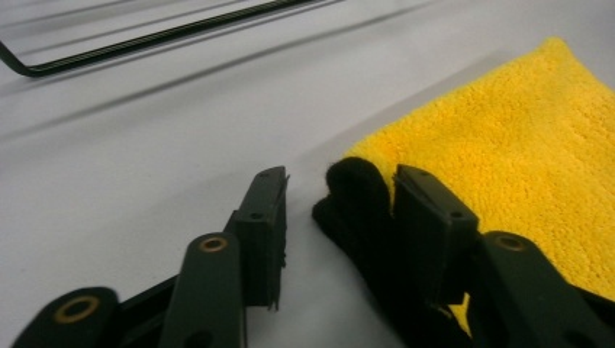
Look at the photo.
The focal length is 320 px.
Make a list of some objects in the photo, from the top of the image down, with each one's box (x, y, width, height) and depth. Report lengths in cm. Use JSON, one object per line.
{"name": "black wire rack", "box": [0, 0, 322, 77], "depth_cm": 13.2}
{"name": "yellow cloth", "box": [345, 38, 270, 262], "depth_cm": 12.7}

